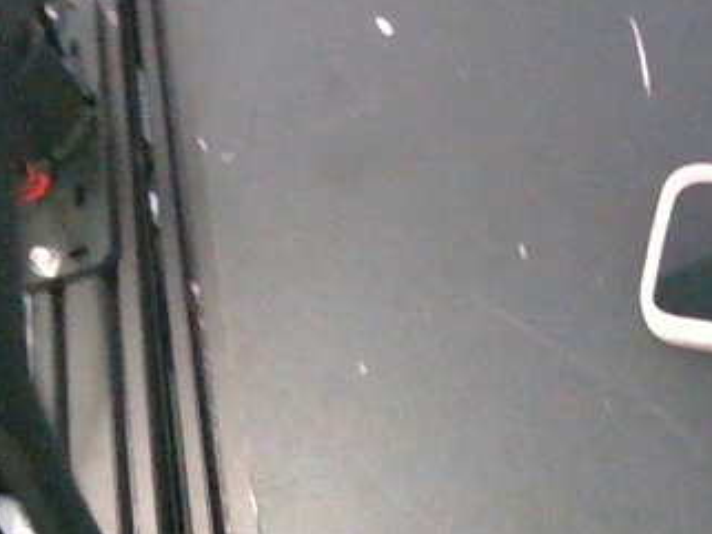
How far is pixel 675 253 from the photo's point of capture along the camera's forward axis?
36.2cm

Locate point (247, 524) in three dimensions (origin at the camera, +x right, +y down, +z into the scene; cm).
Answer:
(-4.5, 10.7, 35.3)

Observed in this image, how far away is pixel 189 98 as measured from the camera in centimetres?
48.3

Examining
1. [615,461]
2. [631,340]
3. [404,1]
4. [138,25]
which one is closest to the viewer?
[615,461]

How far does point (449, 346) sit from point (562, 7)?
0.191 meters

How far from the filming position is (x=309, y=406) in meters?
0.373

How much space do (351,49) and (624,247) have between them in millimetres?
183

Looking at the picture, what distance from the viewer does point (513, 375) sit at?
358 millimetres

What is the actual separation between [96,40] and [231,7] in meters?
0.083

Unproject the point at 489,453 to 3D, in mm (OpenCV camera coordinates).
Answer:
(52, 74, 344)

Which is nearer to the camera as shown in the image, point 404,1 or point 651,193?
point 651,193

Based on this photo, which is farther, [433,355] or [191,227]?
[191,227]

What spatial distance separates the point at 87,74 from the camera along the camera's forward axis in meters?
0.498

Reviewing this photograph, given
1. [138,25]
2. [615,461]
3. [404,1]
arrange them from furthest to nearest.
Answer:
[138,25], [404,1], [615,461]

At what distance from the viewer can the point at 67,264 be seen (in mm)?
431

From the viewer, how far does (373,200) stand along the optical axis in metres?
0.418

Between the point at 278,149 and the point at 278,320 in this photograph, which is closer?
the point at 278,320

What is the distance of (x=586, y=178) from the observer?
0.395 meters

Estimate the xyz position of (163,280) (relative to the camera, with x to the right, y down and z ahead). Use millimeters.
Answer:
(-96, 7, 427)

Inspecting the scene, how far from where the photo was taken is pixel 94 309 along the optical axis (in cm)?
42.6

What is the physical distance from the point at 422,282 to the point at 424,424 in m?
0.067

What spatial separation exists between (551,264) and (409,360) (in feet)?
0.240

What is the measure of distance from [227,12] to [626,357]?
303 mm
